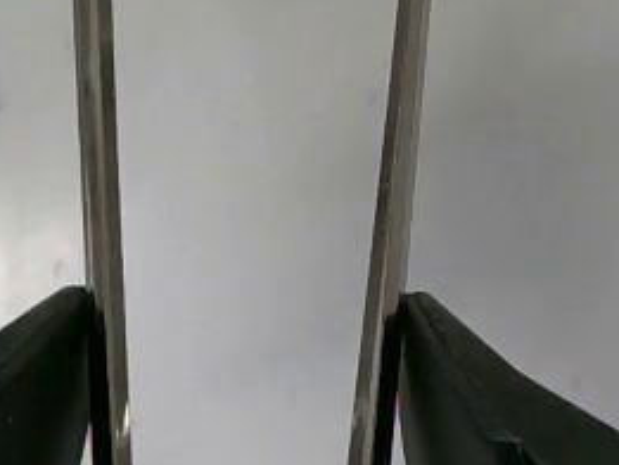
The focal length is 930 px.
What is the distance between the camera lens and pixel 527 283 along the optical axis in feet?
1.00

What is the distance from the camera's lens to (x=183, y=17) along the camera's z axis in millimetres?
289

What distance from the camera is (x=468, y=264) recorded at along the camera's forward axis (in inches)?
11.90

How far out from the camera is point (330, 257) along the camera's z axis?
0.30m

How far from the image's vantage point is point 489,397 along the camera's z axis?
10.1 cm

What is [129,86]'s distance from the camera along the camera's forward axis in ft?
0.95

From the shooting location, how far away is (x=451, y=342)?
120mm

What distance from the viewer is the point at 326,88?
29.5 centimetres

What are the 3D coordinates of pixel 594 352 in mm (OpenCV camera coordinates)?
(92, 39, 308)

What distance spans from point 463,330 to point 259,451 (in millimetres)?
187

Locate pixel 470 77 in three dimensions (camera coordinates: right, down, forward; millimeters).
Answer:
(51, -50, 299)

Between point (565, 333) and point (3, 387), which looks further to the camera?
point (565, 333)

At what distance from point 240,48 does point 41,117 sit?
0.07 meters

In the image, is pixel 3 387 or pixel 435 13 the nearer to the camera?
pixel 3 387

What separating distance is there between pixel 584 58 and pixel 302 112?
93 millimetres

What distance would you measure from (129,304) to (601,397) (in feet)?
0.51

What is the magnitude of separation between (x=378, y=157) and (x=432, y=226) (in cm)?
2.8

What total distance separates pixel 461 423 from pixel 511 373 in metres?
0.01

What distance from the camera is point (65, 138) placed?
289mm

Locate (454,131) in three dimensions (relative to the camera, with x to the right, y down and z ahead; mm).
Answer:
(46, -32, 299)
